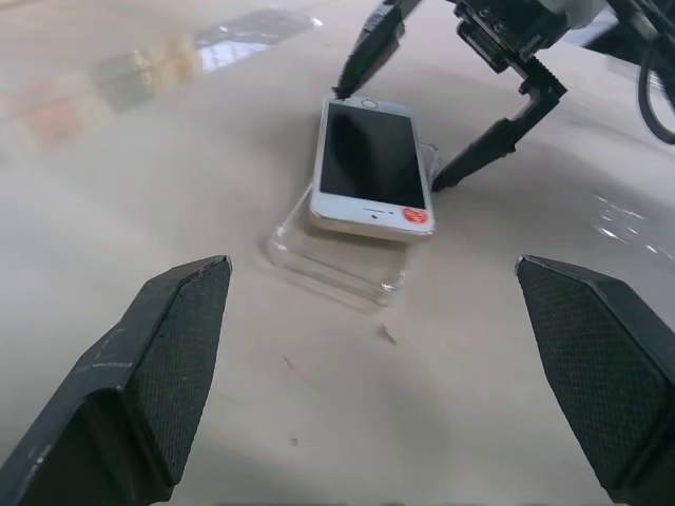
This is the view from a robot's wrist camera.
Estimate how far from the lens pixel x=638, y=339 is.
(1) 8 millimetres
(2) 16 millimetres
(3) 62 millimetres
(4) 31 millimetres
3
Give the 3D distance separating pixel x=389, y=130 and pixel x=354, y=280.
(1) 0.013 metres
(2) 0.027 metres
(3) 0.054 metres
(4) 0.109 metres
4
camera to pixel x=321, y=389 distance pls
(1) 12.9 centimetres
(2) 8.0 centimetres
1
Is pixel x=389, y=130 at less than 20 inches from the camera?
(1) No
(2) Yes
2
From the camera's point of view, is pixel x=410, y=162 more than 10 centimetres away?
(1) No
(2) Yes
2
